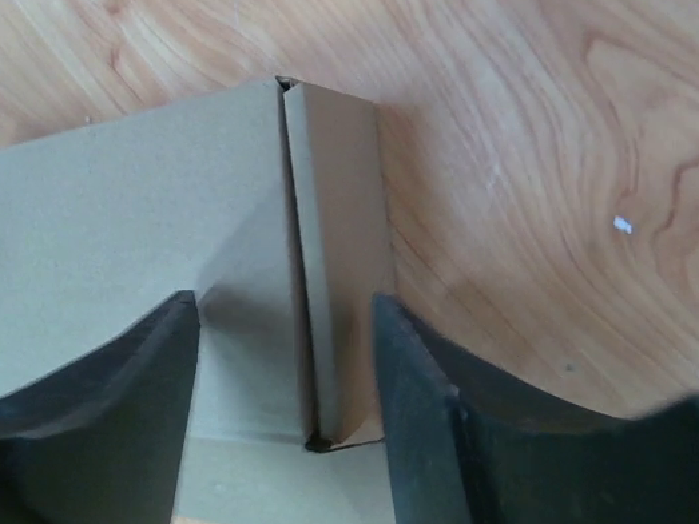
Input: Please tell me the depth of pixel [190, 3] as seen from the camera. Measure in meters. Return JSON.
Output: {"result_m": 0.203}
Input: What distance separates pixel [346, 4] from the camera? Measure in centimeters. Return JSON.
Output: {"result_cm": 18.0}
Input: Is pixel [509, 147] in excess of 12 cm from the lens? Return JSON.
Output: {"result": true}
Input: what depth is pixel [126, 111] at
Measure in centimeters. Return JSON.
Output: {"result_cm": 22.4}
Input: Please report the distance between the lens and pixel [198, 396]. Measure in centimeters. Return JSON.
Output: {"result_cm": 15.0}
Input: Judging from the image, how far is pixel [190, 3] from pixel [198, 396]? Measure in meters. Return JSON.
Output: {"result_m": 0.143}
